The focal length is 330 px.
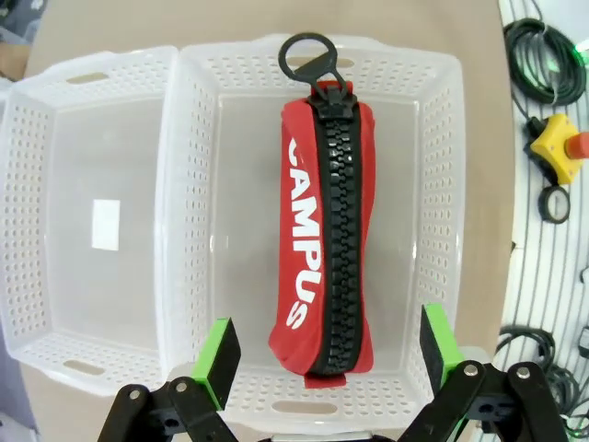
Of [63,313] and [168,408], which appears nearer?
[168,408]

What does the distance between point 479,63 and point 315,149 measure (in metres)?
0.227

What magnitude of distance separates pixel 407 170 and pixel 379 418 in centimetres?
21.3

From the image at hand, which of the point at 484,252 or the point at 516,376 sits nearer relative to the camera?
the point at 516,376

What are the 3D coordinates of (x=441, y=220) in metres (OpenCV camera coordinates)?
(0.111, -0.004, 0.241)

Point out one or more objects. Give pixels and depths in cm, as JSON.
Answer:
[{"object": "yellow button box", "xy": [555, 149], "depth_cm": 35.1}, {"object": "pouch", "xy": [323, 238], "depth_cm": 19.5}]

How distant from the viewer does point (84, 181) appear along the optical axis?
0.998 feet

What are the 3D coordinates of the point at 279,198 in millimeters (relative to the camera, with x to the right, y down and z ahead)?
(-15, -25, 293)

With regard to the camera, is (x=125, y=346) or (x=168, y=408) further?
(x=125, y=346)

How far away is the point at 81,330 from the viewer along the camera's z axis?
12.22 inches

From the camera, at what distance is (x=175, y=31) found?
0.294 m

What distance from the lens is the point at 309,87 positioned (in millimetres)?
276

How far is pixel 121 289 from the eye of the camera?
305 mm

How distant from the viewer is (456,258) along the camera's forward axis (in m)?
0.217

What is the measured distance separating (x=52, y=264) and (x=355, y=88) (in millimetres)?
371

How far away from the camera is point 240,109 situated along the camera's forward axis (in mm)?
292

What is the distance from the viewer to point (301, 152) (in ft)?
0.686

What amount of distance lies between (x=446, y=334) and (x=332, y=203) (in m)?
0.102
